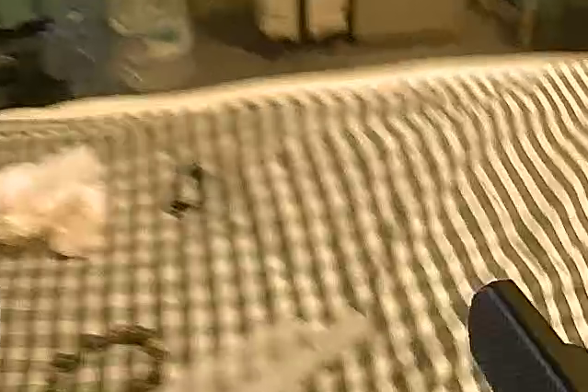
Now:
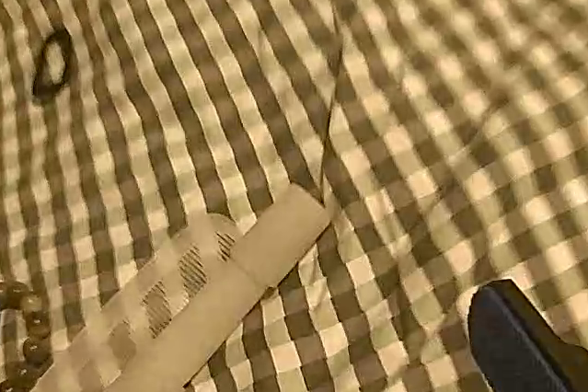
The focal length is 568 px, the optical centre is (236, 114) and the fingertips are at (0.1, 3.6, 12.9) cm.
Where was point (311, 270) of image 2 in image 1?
[348, 359]
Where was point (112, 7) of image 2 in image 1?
[242, 166]
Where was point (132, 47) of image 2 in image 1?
[253, 198]
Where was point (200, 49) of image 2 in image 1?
[301, 214]
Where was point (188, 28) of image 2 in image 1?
[295, 198]
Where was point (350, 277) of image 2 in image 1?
[374, 368]
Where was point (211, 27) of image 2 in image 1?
[311, 201]
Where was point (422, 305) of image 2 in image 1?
[416, 390]
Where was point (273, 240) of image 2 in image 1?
[337, 339]
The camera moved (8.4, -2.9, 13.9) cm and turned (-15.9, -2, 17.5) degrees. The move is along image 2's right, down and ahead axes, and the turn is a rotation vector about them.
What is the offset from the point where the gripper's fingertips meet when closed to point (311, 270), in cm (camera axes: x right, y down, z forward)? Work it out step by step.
Match in image 1: (348, 359)
Lens distortion: too large to triangulate
Depth ~ 20.9 cm
Right of the camera ~ 2.8 cm
Down from the camera ~ 5.9 cm
Offset = (right, down, depth) - fingertips = (2.8, 5.9, 20.9) - (0.1, 3.6, 12.9) = (2.7, 2.3, 8.0) cm
Between the fingers? no
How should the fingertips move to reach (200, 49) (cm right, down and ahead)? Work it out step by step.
Match in image 1: (301, 214)
Lens distortion: small
Corrected for the turn = (301, 214) rotated by (15.9, 2, -17.5) degrees = (324, 30)
Parallax in x = 324 - 200 = 124 px
Pixels from centre = 324 - 236 = 88 px
Depth = (focal length * move right - pixels from centre * move ahead) / parallax = (568 * 8.4 - 88 * 13.9) / 124 = (4771.2 - 1223.2) / 124 = 3548 / 124 = 28.6 cm
Right of the camera = (x - centre x) * depth / focal length = (200 - 236) * 28.6 / 568 = -1.8 cm
Down from the camera = (y - centre y) * depth / focal length = (49 - 114) * 28.6 / 568 = -3.3 cm
Offset = (right, down, depth) - fingertips = (-1.8, -3.3, 28.6) - (0.1, 3.6, 12.9) = (-1.9, -6.9, 15.7) cm
Between the fingers? no
